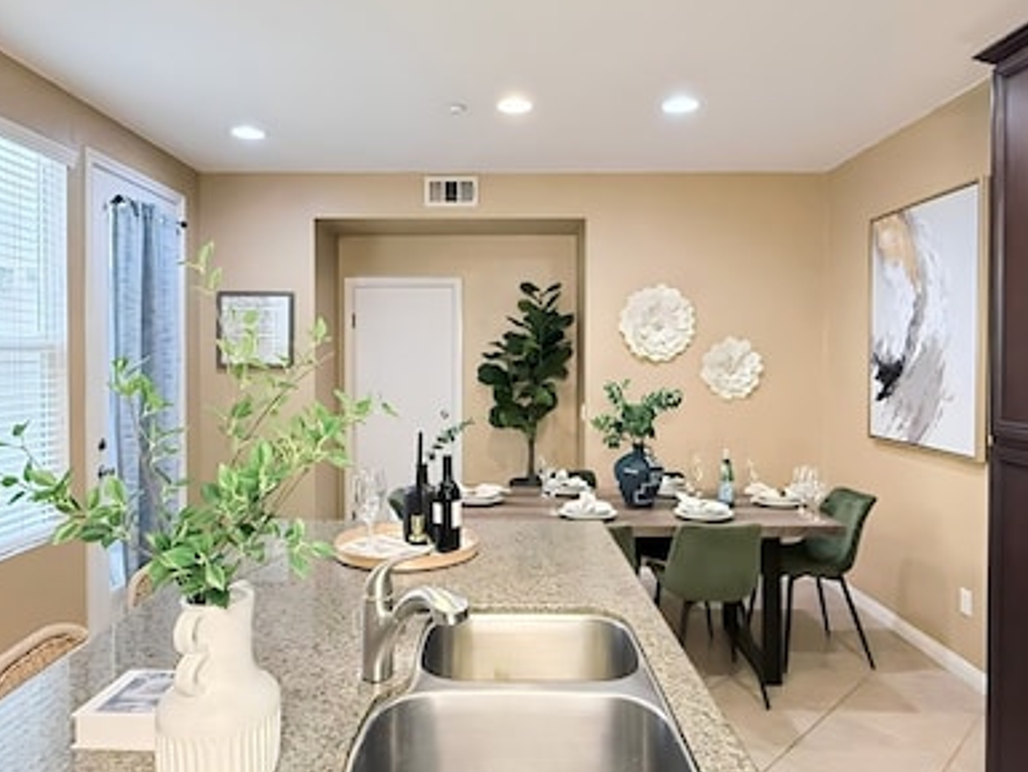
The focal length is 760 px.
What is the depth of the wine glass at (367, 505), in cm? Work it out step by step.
Edge pixels: (368, 470), (373, 551)
Physical size ~ 21.5 cm
Apparent size = sqrt((373 - 368)**2 + (551 - 470)**2) = 81 px
Depth = focal length * physical size / apparent size = 760 * 21.5 / 81 = 201.7 cm
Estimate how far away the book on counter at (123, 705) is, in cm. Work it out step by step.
Edge pixels: (72, 745), (173, 671)
Physical size ~ 17.4 cm
Apparent size = sqrt((173 - 72)**2 + (745 - 671)**2) = 125 px
Depth = focal length * physical size / apparent size = 760 * 17.4 / 125 = 105.8 cm
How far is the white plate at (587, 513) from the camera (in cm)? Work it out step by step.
Edge pixels: (556, 511), (617, 512)
Physical size ~ 26.7 cm
Apparent size = sqrt((617 - 556)**2 + (512 - 511)**2) = 61 px
Depth = focal length * physical size / apparent size = 760 * 26.7 / 61 = 332.7 cm
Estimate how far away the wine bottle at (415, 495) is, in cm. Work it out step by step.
Edge pixels: (418, 432), (417, 544)
Physical size ~ 29.9 cm
Apparent size = sqrt((418 - 417)**2 + (544 - 432)**2) = 112 px
Depth = focal length * physical size / apparent size = 760 * 29.9 / 112 = 202.9 cm
